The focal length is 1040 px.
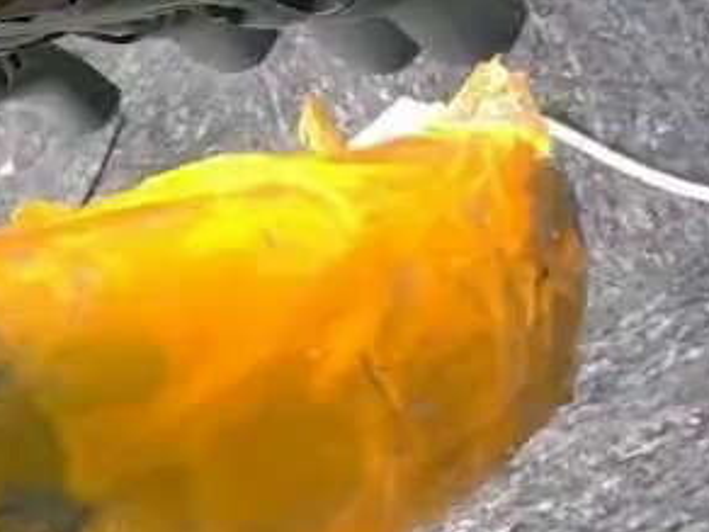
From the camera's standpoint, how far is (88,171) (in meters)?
0.88

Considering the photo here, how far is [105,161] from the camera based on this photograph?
0.87 meters

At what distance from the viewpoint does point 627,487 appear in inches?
23.30

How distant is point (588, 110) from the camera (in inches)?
24.54

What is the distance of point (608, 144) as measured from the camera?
0.61 meters

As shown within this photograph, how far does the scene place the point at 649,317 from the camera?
23.31 inches

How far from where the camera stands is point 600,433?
604mm
